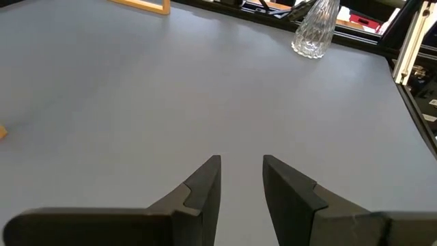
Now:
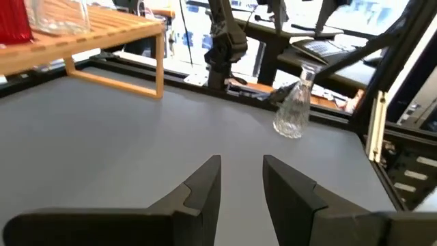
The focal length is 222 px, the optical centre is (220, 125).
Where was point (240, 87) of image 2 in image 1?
[256, 4]
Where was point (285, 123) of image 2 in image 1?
[304, 42]
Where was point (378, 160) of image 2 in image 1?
[405, 84]
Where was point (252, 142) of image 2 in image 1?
[268, 61]
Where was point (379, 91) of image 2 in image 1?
[425, 2]
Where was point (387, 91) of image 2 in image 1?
[434, 2]
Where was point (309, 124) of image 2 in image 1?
[332, 45]
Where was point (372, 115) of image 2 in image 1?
[408, 34]
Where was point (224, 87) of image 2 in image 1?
[239, 3]
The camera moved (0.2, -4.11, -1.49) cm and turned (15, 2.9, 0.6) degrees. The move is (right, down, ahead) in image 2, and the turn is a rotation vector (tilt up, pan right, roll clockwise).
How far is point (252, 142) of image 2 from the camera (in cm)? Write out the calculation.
Match in image 1: (268, 61)
Lens distortion: small
Without the rotation = (268, 61) rotated by (-15, -2.9, -0.6) degrees = (254, 121)
Disparity in y = 121 - 142 = -21 px
Pixels from centre = 121 - 125 = -4 px
Depth = (focal length × move down - pixels from centre × move ahead) / disparity = (222 × (-4.11) - (-4) × (-1.49)) / (-21) = (-912.42 - 5.96) / (-21) = -918.38 / (-21) = 43.7 cm
